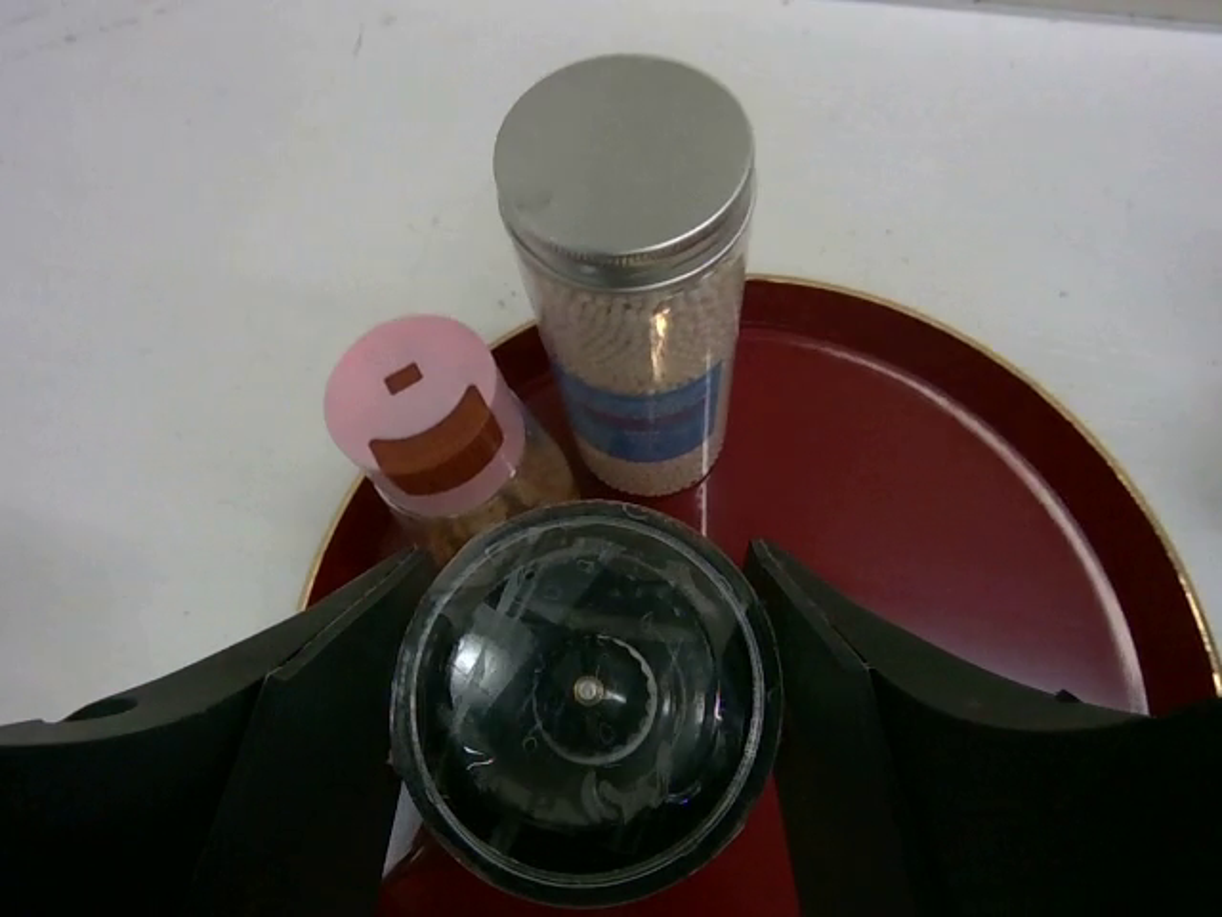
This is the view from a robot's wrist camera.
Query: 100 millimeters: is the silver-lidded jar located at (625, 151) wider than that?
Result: nope
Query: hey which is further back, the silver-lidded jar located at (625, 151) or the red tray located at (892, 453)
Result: The red tray is further away.
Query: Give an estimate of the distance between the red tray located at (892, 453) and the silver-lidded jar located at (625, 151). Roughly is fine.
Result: My estimate is 7 inches.
